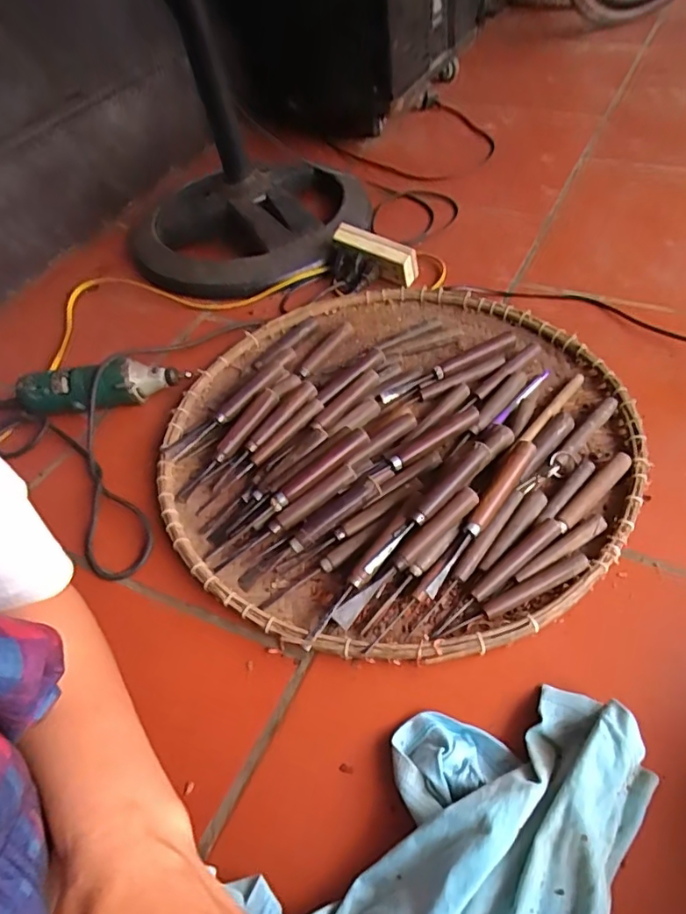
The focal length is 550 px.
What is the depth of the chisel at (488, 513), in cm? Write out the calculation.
Opposite edges: (530, 441), (435, 590)
Real size across the view ≈ 17.5 cm
Size in pixels = √((530 − 435)² + (590 − 441)²) = 177 px
Depth = focal length × real size ÷ size in pixels = 550 × 17.5 ÷ 177 = 54.4 cm
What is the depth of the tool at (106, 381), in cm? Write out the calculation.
Opposite edges: (14, 396), (190, 372)
Real size across the view ≈ 22.4 cm
Size in pixels = √((190 − 14)² + (396 − 372)²) = 178 px
Depth = focal length × real size ÷ size in pixels = 550 × 22.4 ÷ 178 = 69.2 cm
